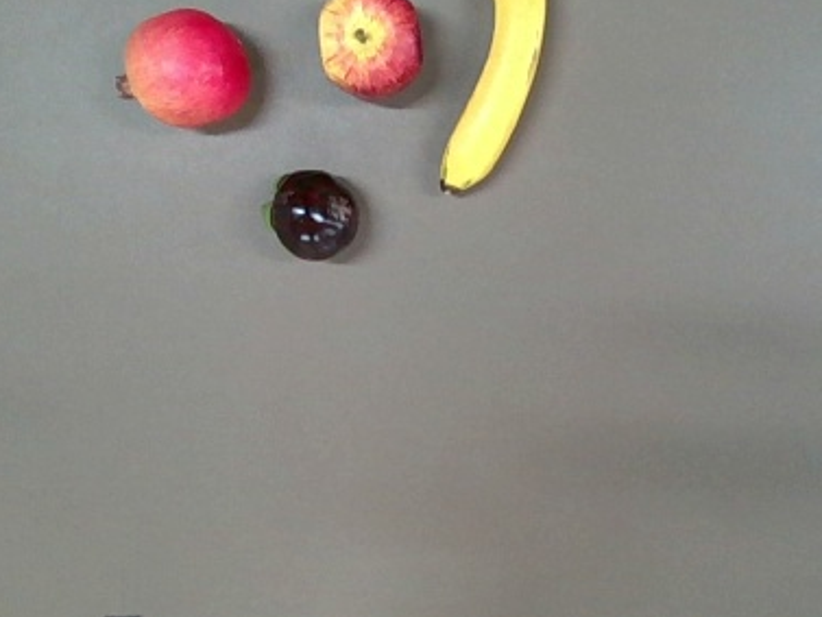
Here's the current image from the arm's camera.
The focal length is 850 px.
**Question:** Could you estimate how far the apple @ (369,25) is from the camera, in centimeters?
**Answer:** ~52.5 cm.

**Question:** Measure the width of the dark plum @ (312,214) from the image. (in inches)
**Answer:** ~2.5 in.

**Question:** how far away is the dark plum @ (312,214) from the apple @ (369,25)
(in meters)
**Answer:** ~0.125 m.

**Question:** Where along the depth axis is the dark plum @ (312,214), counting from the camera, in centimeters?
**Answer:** ~55.9 cm.

